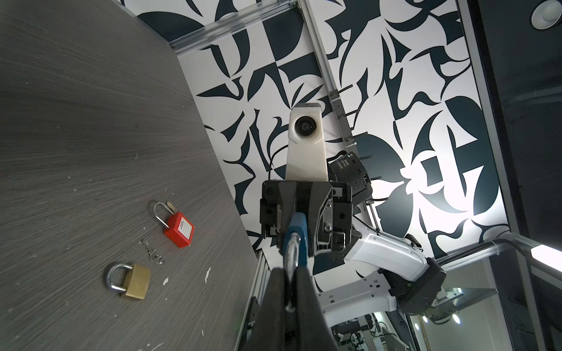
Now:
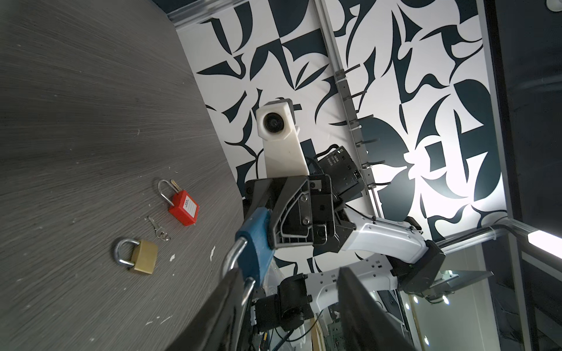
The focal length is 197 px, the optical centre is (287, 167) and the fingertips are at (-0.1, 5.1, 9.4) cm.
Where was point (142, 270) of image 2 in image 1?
[133, 295]
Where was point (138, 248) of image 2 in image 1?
[131, 272]
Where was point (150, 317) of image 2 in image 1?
[140, 345]
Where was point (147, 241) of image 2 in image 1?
[141, 265]
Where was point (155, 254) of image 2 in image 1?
[148, 278]
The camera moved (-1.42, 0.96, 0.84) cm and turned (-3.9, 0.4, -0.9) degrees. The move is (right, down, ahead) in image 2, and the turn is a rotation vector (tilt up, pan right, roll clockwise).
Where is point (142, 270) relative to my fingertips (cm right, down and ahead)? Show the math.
Match in image 1: (133, 295)
Lens distortion: small
Without the rotation = (133, 295) rotated by (3.9, -0.4, 0.9) degrees = (135, 275)
Parallax in x = 135 - 142 = -7 px, too small to triangulate
Depth ≈ 23.5 cm
Right of the camera ≈ -17.5 cm
Down from the camera ≈ 11.5 cm
Offset = (right, down, depth) - fingertips = (-17.5, 11.5, 23.5) - (-0.1, 5.1, 9.4) = (-17.4, 6.4, 14.1) cm
Would the fingertips close on that exact spot? no
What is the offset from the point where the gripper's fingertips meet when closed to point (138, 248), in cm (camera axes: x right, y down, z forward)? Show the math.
Match in image 1: (131, 272)
Lens distortion: small
Without the rotation = (131, 272) rotated by (3.9, -0.4, 0.9) degrees = (132, 254)
Parallax in x = 132 - 138 = -6 px, too small to triangulate
Depth ≈ 24.3 cm
Right of the camera ≈ -18.5 cm
Down from the camera ≈ 9.3 cm
Offset = (right, down, depth) - fingertips = (-18.5, 9.3, 24.3) - (-0.1, 5.1, 9.4) = (-18.4, 4.2, 14.9) cm
Would the fingertips close on that exact spot? no
